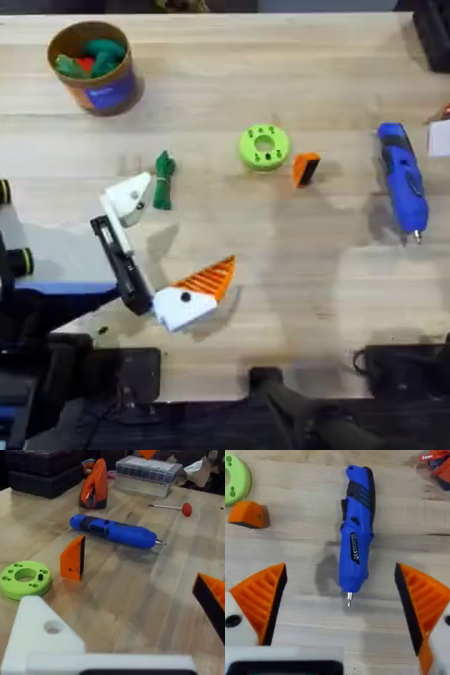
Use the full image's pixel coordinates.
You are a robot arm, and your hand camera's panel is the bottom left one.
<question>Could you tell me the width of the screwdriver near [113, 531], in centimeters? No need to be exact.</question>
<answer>Around 5 centimeters.</answer>
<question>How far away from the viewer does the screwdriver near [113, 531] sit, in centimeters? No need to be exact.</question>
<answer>Around 53 centimeters.</answer>
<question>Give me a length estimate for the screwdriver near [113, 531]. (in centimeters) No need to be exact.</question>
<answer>Around 22 centimeters.</answer>
